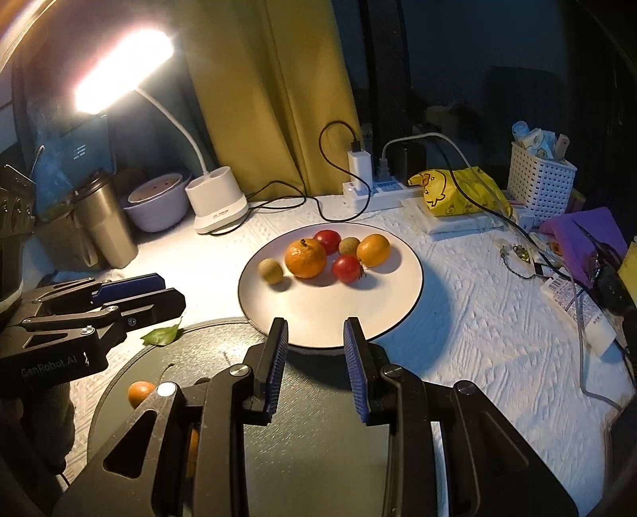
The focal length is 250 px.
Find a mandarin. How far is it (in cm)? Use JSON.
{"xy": [305, 258], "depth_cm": 24.4}
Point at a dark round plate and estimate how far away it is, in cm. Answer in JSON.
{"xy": [319, 438], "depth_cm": 13.9}
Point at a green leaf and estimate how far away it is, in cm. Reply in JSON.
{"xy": [161, 336], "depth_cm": 22.2}
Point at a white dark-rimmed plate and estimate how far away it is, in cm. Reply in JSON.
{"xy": [378, 302], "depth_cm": 22.4}
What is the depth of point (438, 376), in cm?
16.2
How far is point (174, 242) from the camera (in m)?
0.38
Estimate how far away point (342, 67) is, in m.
0.26
